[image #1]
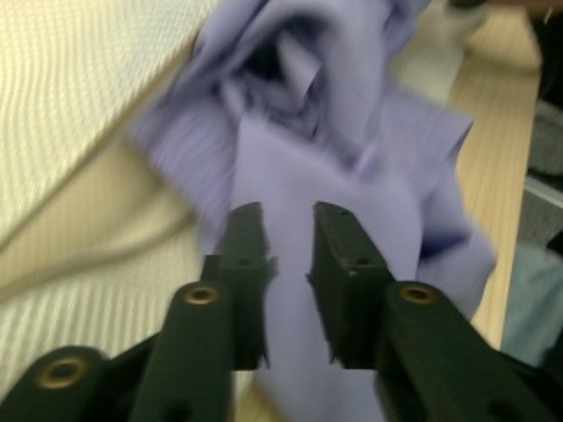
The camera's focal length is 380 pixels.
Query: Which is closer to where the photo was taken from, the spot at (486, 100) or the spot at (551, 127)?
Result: the spot at (486, 100)
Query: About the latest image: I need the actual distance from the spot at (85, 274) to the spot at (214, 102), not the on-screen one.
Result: 0.087 m
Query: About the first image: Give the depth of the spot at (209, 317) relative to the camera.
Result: 0.060 m
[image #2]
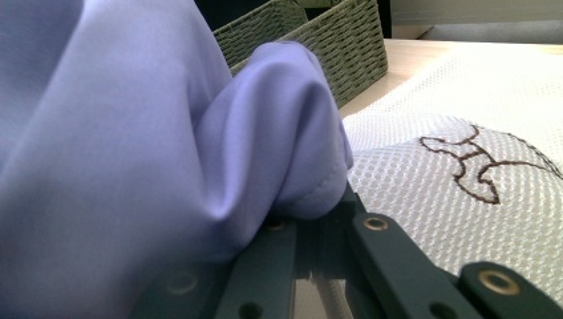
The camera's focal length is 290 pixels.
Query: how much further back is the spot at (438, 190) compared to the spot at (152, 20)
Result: 0.106 m
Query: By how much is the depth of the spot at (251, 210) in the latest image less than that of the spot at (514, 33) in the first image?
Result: 0.267 m
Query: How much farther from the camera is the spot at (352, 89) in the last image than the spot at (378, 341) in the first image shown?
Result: 0.319 m
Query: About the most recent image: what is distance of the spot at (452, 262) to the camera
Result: 0.146 m
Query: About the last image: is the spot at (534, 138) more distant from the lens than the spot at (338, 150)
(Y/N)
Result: Y
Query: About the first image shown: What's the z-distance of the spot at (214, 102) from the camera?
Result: 0.161 m
